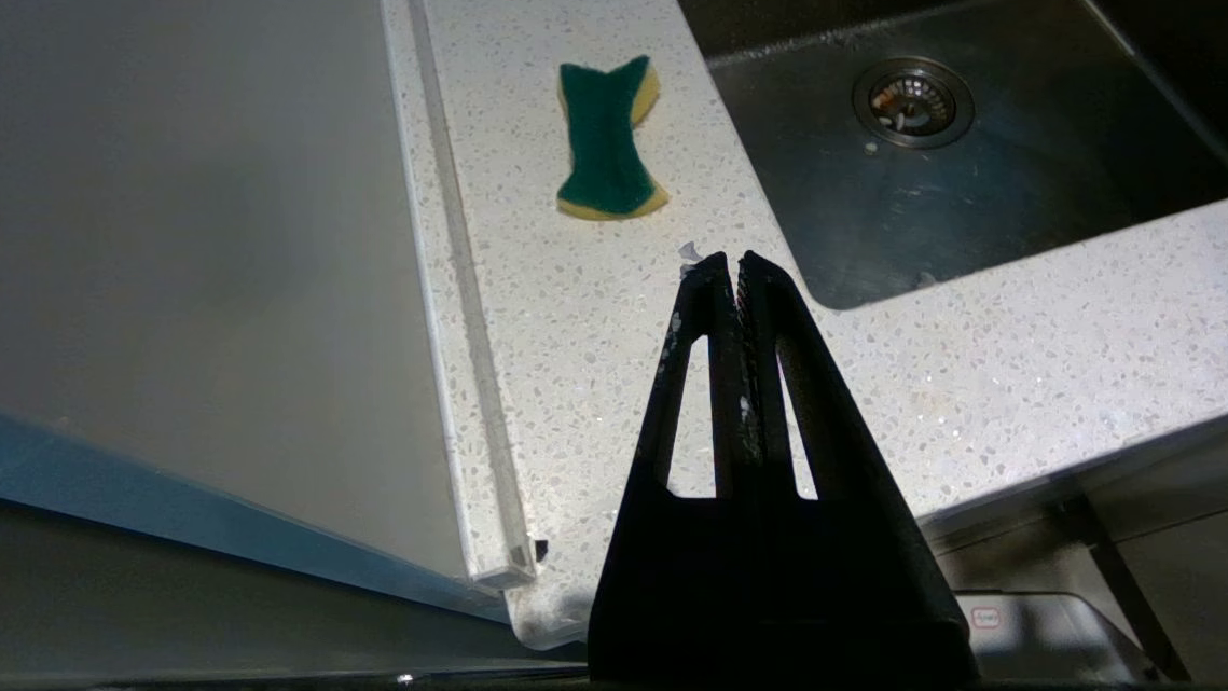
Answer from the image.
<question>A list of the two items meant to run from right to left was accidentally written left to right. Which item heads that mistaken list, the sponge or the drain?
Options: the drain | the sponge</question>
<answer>the sponge</answer>
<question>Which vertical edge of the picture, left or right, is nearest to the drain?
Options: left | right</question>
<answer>right</answer>
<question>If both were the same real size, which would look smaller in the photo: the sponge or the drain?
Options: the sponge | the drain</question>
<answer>the drain</answer>
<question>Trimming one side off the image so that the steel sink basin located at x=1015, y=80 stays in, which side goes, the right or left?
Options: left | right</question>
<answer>left</answer>
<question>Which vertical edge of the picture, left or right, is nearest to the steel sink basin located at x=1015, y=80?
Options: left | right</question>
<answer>right</answer>
